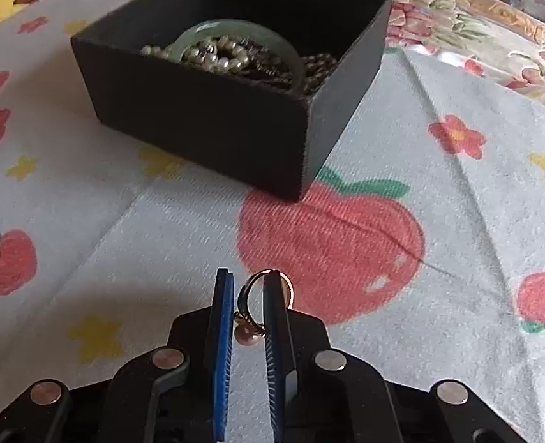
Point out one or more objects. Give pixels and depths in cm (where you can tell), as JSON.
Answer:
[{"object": "gold ring", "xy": [260, 303]}, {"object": "green bangle", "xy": [237, 36]}, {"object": "bed", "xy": [473, 9], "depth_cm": 94.6}, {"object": "black jewelry box", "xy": [231, 114], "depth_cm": 14.6}]

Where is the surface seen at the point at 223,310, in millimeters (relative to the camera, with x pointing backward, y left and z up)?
(-100, 13, -23)

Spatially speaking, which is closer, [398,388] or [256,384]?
[398,388]

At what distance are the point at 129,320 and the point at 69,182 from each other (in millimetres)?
83

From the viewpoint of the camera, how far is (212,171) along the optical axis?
182mm

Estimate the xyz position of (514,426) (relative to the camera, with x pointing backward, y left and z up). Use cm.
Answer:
(-11.1, -9.0, -7.8)

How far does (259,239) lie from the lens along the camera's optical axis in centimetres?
16.0

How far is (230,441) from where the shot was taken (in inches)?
4.48

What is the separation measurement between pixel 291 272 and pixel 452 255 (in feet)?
0.230

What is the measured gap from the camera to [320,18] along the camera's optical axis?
21.5cm

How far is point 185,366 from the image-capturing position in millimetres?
78

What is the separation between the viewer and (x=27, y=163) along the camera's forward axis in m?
0.185

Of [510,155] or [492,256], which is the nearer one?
[492,256]

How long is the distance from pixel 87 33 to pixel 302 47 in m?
0.132

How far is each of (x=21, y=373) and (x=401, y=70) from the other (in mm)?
269

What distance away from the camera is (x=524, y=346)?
130 millimetres

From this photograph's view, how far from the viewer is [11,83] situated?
0.233 meters

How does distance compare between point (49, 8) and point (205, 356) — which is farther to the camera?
point (49, 8)
